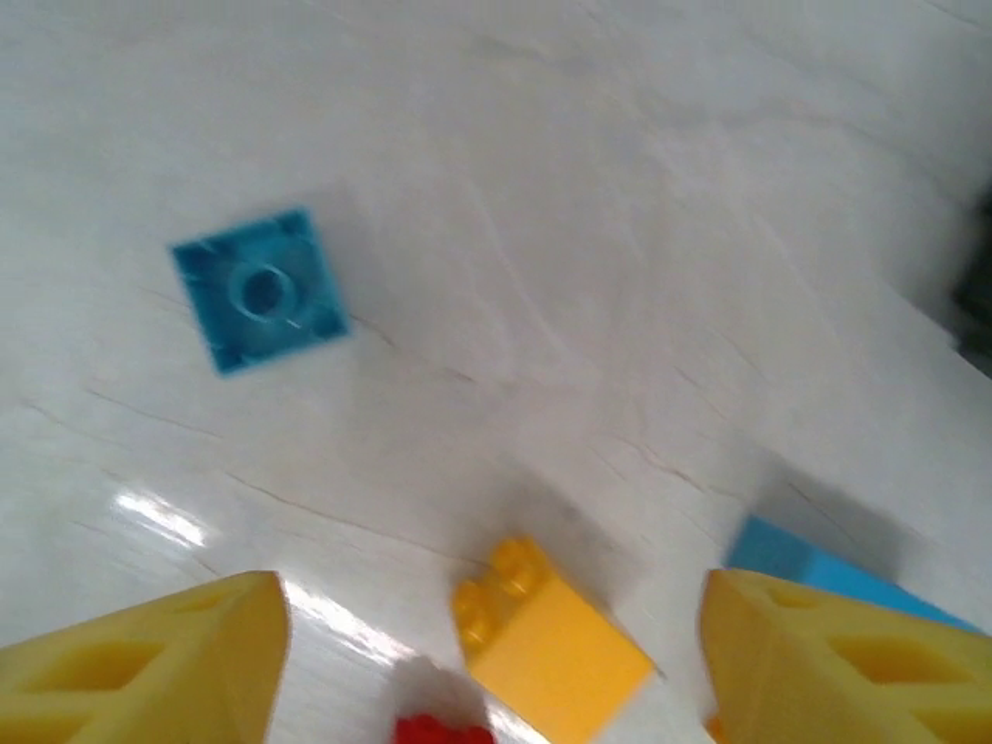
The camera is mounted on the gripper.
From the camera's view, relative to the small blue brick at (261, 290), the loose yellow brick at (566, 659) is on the right.
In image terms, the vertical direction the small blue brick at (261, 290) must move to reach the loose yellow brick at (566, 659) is down.
